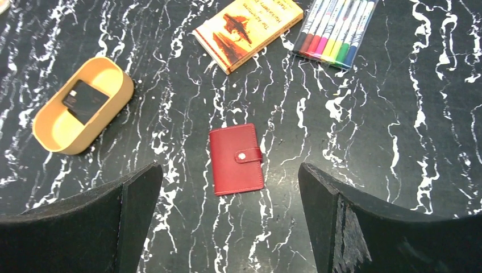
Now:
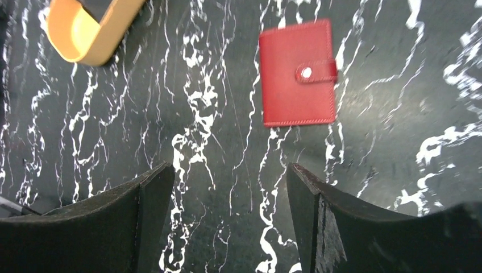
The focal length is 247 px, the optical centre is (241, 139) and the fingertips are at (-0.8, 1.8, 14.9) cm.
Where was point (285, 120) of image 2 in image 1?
[229, 189]
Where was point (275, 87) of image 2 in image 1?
[221, 166]
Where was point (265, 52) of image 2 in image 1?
[213, 143]
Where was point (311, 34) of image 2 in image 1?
[243, 131]
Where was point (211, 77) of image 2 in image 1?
[173, 161]
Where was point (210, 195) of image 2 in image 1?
[172, 258]
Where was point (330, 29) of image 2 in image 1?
[254, 129]
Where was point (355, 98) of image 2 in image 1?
[275, 171]
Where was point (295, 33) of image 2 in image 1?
[233, 130]
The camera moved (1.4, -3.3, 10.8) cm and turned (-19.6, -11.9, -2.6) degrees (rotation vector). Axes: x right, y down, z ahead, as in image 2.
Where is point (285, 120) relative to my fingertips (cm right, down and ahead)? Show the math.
Match in image 1: (229, 189)
Lens distortion: small
Corrected for the turn = (229, 189) rotated by (19.6, 11.9, 2.6) degrees = (281, 104)
Parallax in y = 104 - 120 = -16 px
Pixels from centre = 104 - 139 = -35 px
Depth = (focal length * move down - pixels from centre * move ahead) / parallax = (247 * (-3.3) - (-35) * 10.8) / (-16) = (-815.1 - (-378)) / (-16) = -437.1 / (-16) = 27.3 cm
Right of the camera = (x - centre x) * depth / focal length = (285 - 241) * 27.3 / 247 = 4.9 cm
Down from the camera = (y - centre y) * depth / focal length = (120 - 139) * 27.3 / 247 = -2.1 cm
From the fingertips = (right, down, depth) - fingertips = (4.9, -2.1, 27.3) - (-0.8, 1.8, 14.9) = (5.7, -3.9, 12.4) cm
Would closing now pinch that exact spot? no
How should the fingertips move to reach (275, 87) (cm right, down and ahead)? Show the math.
Match in image 1: (221, 166)
Lens distortion: small
Corrected for the turn = (221, 166) rotated by (19.6, 11.9, 2.6) degrees = (274, 80)
Parallax in y = 80 - 87 = -7 px, too small to triangulate
Depth by eye: about 26.9 cm
Right of the camera = (x - centre x) * depth / focal length = (275 - 241) * 26.9 / 247 = 3.7 cm
Down from the camera = (y - centre y) * depth / focal length = (87 - 139) * 26.9 / 247 = -5.7 cm
From the fingertips = (right, down, depth) - fingertips = (3.7, -5.7, 26.9) - (-0.8, 1.8, 14.9) = (4.5, -7.5, 12.0) cm
Would closing now pinch that exact spot? no
